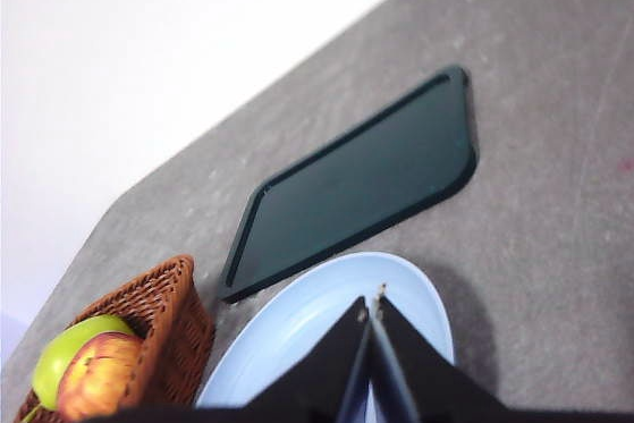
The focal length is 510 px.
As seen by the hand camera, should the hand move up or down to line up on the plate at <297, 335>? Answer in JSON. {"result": "down"}
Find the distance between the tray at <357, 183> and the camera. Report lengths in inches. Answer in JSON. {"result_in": 16.7}
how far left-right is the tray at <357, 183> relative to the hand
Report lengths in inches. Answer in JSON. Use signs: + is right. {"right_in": -0.5}
